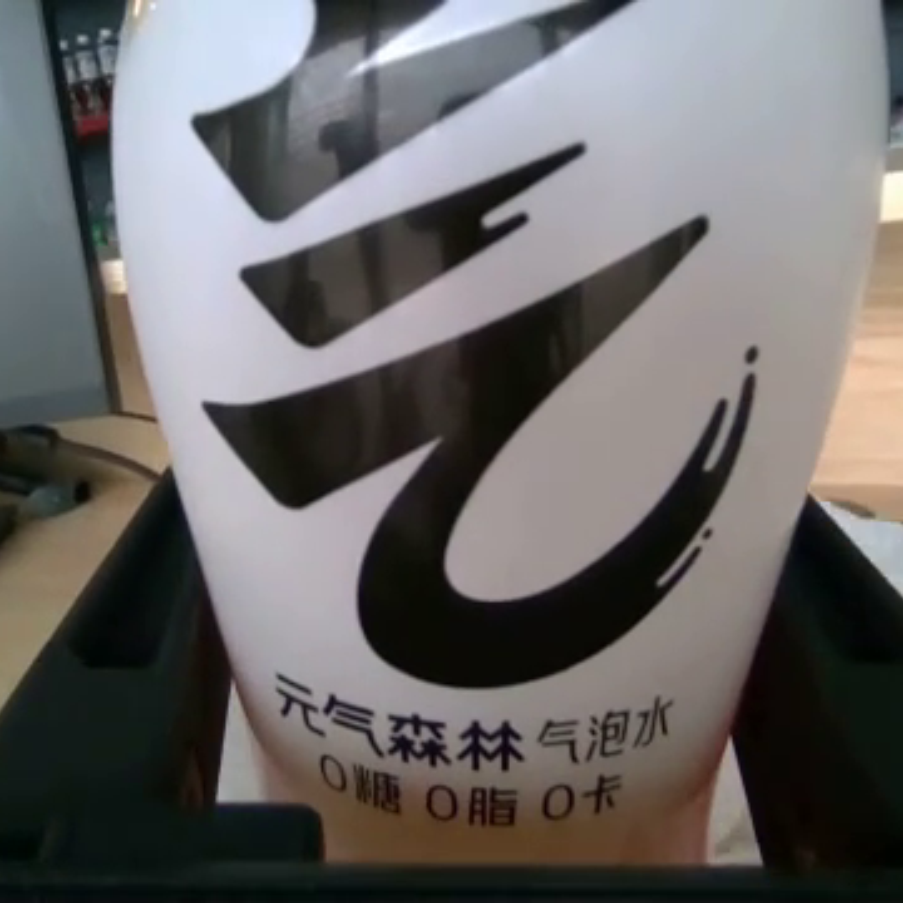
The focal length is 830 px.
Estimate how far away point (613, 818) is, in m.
0.09
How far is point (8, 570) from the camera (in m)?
0.51
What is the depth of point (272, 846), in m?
0.06
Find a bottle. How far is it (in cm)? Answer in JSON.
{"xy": [495, 540], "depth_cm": 6.6}
